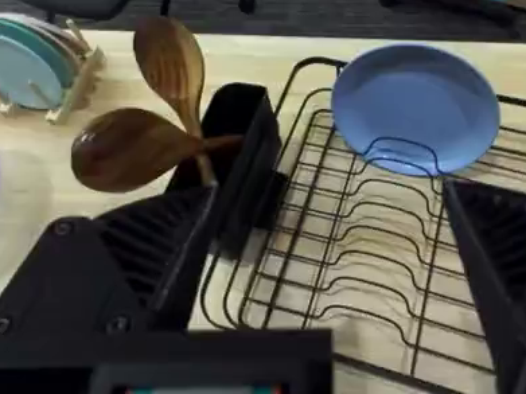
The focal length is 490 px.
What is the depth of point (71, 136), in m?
0.63
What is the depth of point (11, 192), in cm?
59.2
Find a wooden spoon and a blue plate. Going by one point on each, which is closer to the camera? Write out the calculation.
Wooden spoon: at (132, 144), depth ≈ 36.2 cm
Blue plate: at (413, 98), depth ≈ 52.8 cm
Comparison: 36.2 < 52.8
Closer to the camera: wooden spoon
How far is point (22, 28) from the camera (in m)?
0.57
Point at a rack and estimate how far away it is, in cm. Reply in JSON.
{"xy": [353, 270], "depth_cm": 52.5}
